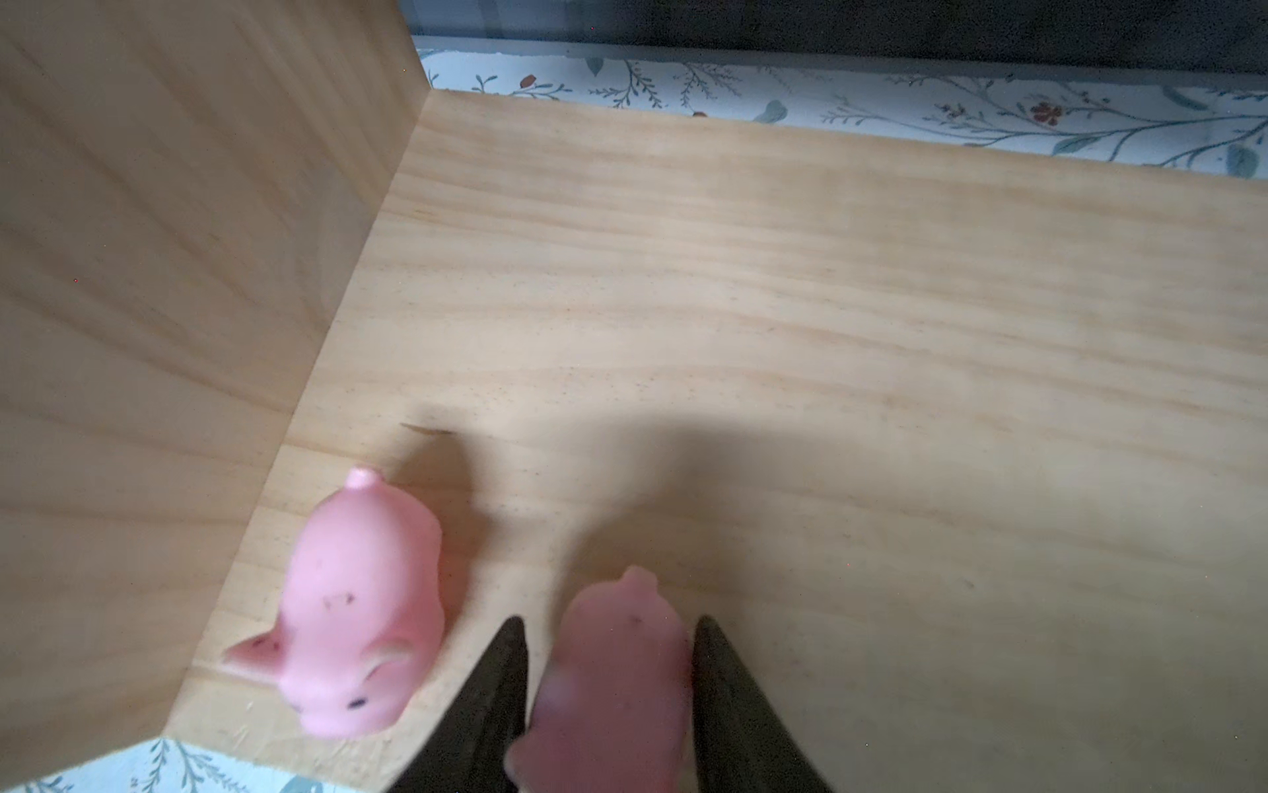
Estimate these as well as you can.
Prompt: How wide is the small pink plastic pig located at [345, 653], so I know how far to open the claw, in inches?
Response: Roughly 1.4 inches.

Prompt: what depth is the small pink plastic pig located at [345, 653] at
Give it in inches.
Response: Roughly 3.3 inches.

